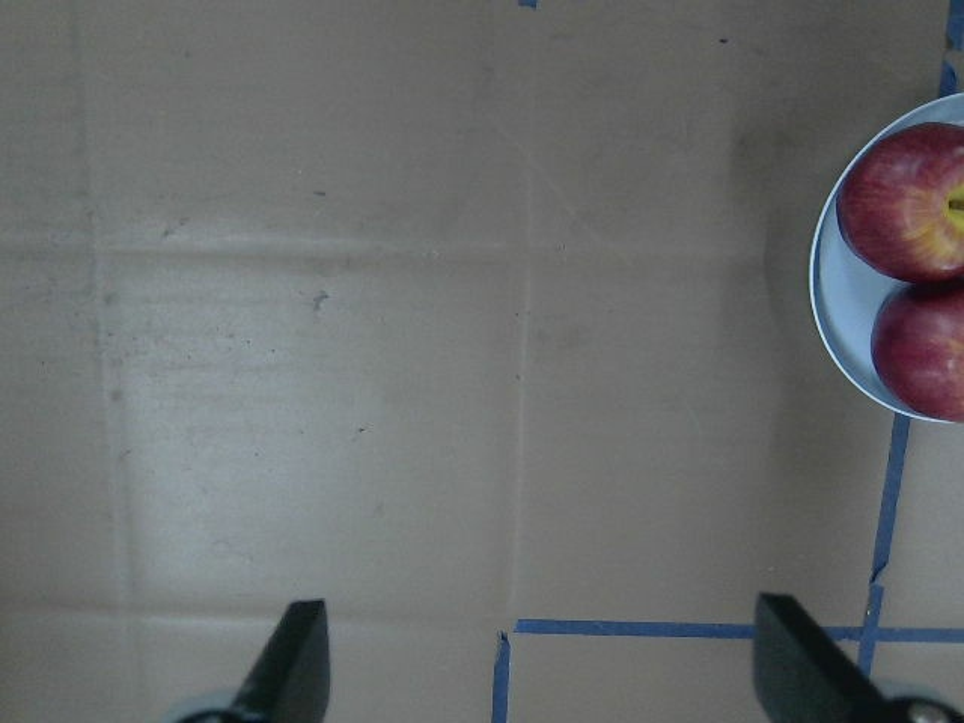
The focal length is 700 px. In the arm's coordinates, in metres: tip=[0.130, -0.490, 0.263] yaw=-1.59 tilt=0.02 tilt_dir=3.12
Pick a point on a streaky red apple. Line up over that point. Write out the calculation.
Streaky red apple: at (901, 195)
Where the gripper would land: (508, 406)
Gap right in the image ~ 0.184 m
Gap up in the image ~ 0.111 m
Image right, in the arm's axes = (cos(yaw), sin(yaw)) = (cos(-1.59), sin(-1.59)) = (-0.019, -1.000)
Image up, in the arm's axes = (-sin(yaw), cos(yaw)) = (1.000, -0.019)
Move = gap right * image right + gap up * image up = 0.184 * (-0.019, -1.000) + 0.111 * (1.000, -0.019) = (0.108, -0.186) m
Goal = tip + move = (0.130, -0.490) + (0.108, -0.186) = (0.238, -0.676) m
Distance to move = sqrt(0.108**2 + (-0.186)**2) = 0.215 m
Lined up before the move (within 0.02 m)? 0.215 >= 0.02, so no
